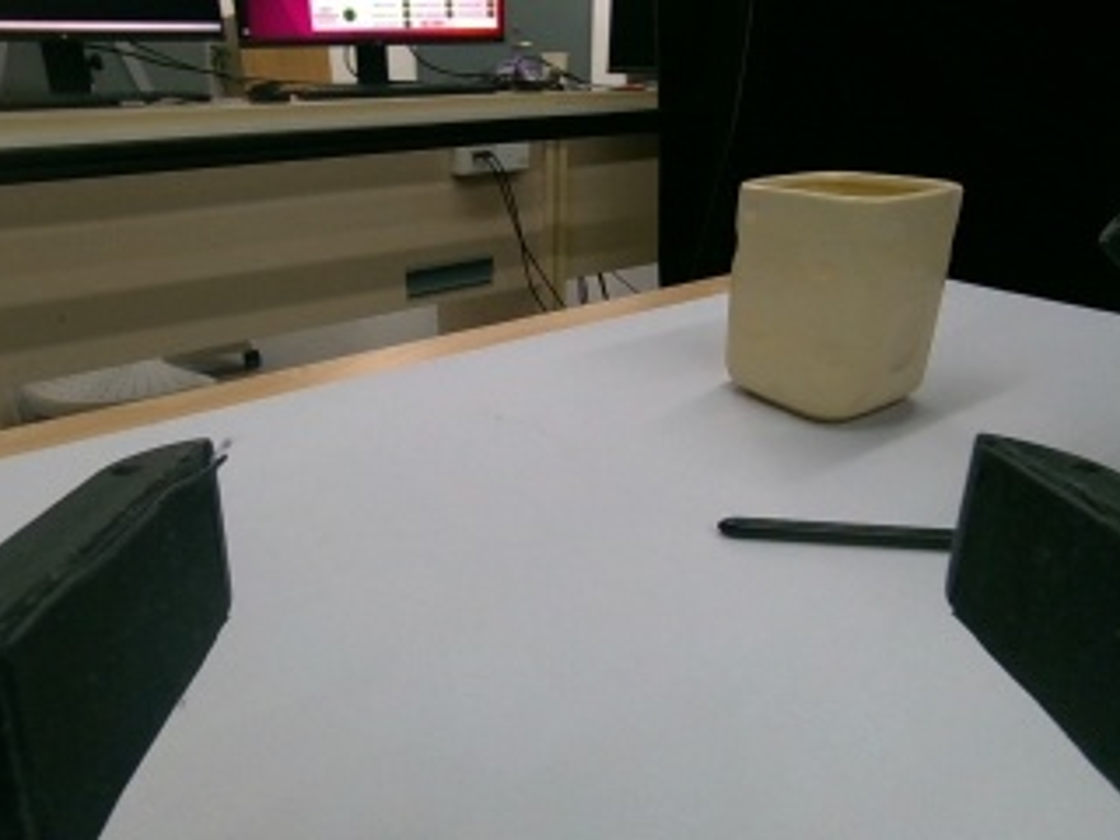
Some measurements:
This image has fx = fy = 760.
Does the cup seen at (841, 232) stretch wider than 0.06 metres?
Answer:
yes
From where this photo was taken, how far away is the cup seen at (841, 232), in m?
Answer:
Looks like 0.334 metres.
